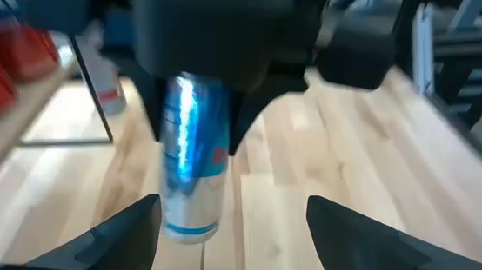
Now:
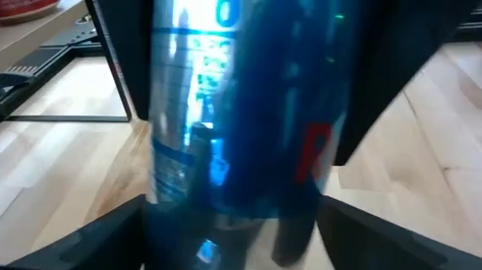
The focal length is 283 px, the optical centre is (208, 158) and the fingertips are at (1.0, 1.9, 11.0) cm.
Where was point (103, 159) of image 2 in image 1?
[95, 177]
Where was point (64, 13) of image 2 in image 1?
[63, 68]
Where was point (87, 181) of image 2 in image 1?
[86, 196]
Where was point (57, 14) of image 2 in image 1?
[58, 69]
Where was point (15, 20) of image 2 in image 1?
[30, 78]
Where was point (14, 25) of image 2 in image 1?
[30, 82]
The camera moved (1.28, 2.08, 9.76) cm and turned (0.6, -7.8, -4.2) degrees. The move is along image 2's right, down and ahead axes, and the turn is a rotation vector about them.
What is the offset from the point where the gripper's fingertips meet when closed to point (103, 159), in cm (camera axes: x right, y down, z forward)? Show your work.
Same point in image 1: (95, 177)
Lens distortion: small
Corrected for the turn = (95, 177) rotated by (-0.6, 7.8, 4.2) degrees = (136, 172)
Disparity in x = 136 - 103 = 33 px
Pixels from centre = 136 - 208 = -72 px
Depth = (focal length * move right - pixels from centre * move ahead) / disparity = (283 * 1.28 - (-72) * 9.76) / 33 = (362.24 - (-702.72)) / 33 = 1064.96 / 33 = 32.3 cm
Right of the camera = (x - centre x) * depth / focal length = (103 - 208) * 32.3 / 283 = -12.0 cm
Down from the camera = (y - centre y) * depth / focal length = (159 - 158) * 32.3 / 283 = 0.1 cm
Offset = (right, down, depth) - fingertips = (-12.0, 0.1, 32.3) - (1.0, 1.9, 11.0) = (-13.0, -1.8, 21.3) cm
Between the fingers? no
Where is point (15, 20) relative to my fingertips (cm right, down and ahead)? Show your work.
Same point in image 1: (30, 78)
Lens distortion: small
Corrected for the turn = (30, 78) rotated by (-0.6, 7.8, 4.2) degrees = (86, 76)
Disparity in x = 86 - 15 = 71 px
Pixels from centre = 86 - 208 = -122 px
Depth = (focal length * move right - pixels from centre * move ahead) / disparity = (283 * 1.28 - (-122) * 9.76) / 71 = (362.24 - (-1190.72)) / 71 = 1552.96 / 71 = 21.9 cm
Right of the camera: about -15.2 cm
Down from the camera: about -10.8 cm
Offset = (right, down, depth) - fingertips = (-15.2, -10.8, 21.9) - (1.0, 1.9, 11.0) = (-16.2, -12.7, 10.9) cm
Between the fingers? no
